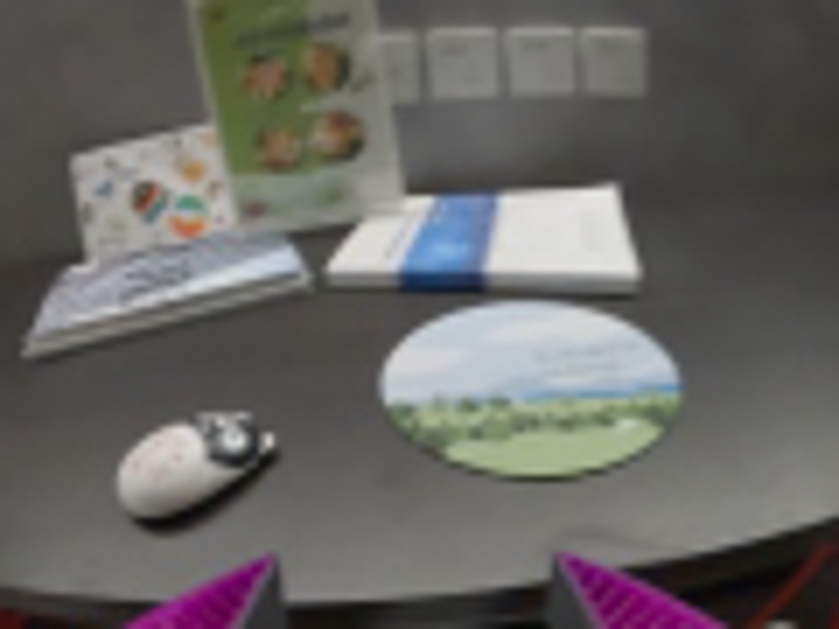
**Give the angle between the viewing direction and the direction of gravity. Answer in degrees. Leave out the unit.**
63

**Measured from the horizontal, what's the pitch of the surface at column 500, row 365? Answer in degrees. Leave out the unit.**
1

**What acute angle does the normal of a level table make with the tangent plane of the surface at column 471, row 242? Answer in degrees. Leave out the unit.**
89

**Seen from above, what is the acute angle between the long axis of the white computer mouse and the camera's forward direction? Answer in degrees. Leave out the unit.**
47

